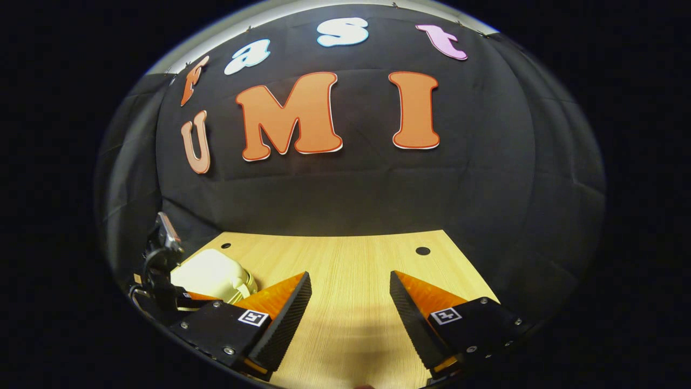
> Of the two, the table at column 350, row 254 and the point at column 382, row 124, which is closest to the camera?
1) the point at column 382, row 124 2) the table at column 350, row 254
1) the point at column 382, row 124
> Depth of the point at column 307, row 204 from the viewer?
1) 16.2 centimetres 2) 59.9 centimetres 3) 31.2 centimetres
2) 59.9 centimetres
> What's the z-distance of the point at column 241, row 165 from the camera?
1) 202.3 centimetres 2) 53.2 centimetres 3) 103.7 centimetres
2) 53.2 centimetres
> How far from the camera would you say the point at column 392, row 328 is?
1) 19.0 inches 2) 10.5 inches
2) 10.5 inches
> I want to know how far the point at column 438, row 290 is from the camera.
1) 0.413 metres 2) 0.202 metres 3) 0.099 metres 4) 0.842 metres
3) 0.099 metres
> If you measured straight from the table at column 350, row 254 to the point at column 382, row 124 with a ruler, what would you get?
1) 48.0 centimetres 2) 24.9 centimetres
1) 48.0 centimetres
